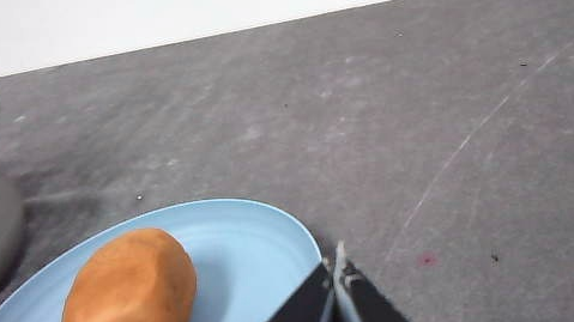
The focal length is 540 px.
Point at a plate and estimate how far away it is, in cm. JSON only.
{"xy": [251, 249], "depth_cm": 34.4}
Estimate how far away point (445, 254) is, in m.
0.309
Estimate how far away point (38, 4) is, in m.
0.816
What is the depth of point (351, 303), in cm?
10.3
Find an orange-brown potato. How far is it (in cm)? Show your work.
Pixel: (131, 296)
Opposite edges: (66, 302), (192, 302)
Span in the image = 192 - 66 = 126 px
Actual span ≈ 6.1 cm
Distance = focal length · actual span / span in the image = 540 · 6.1 / 126 = 26.1 cm
